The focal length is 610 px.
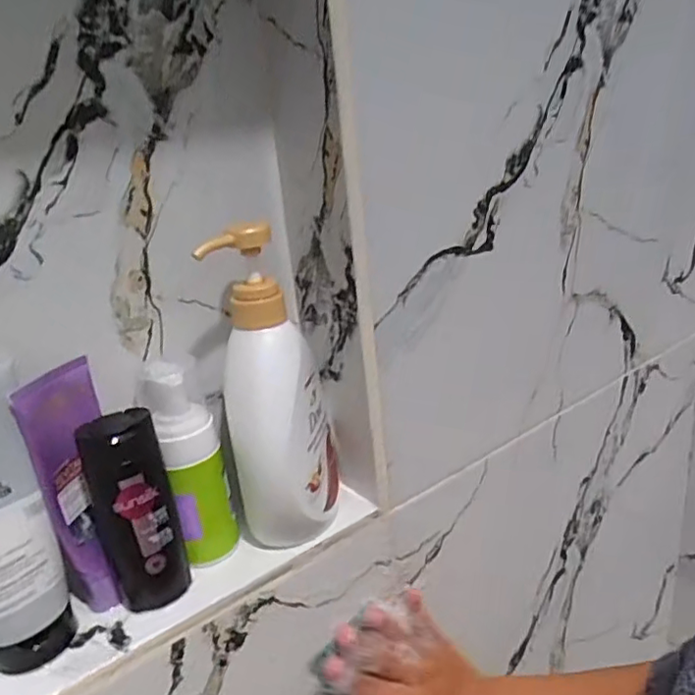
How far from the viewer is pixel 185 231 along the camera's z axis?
401mm

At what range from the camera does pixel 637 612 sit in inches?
33.29

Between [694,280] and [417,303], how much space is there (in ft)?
1.434

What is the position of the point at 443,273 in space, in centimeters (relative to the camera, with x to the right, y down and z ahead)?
(6.9, -5.4, 44.1)

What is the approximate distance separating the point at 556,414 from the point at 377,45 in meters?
0.363

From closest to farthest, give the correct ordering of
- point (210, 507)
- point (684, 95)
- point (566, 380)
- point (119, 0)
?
point (119, 0) → point (210, 507) → point (566, 380) → point (684, 95)

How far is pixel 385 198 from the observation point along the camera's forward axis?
786 millimetres

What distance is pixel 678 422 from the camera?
77.7 centimetres

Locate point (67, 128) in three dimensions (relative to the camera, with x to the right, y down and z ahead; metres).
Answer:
(-0.160, -0.126, 0.349)

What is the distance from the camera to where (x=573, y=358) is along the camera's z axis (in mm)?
580

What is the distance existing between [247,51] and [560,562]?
57.7 centimetres

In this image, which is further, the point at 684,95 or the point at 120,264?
the point at 684,95

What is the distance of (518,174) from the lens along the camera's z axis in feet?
1.534

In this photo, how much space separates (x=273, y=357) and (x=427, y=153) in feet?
1.188

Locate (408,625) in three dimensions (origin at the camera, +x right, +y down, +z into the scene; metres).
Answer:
(0.050, 0.225, 0.492)

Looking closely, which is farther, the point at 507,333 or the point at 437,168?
the point at 437,168

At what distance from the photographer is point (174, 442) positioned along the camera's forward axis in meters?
0.384

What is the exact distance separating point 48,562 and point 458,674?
33.0 centimetres

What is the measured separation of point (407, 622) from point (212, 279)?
31.4cm

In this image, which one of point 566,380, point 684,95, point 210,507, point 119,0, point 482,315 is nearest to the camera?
point 119,0

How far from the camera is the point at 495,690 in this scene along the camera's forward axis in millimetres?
466

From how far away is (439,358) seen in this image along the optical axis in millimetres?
470

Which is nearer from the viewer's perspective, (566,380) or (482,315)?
(482,315)
